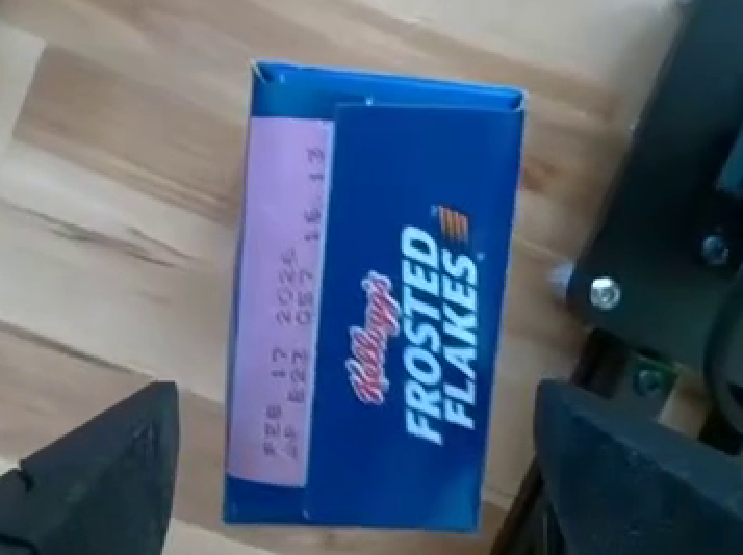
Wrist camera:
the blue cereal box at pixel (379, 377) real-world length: 6.6cm
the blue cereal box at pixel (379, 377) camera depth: 9.9cm
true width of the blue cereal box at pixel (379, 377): 3.8cm
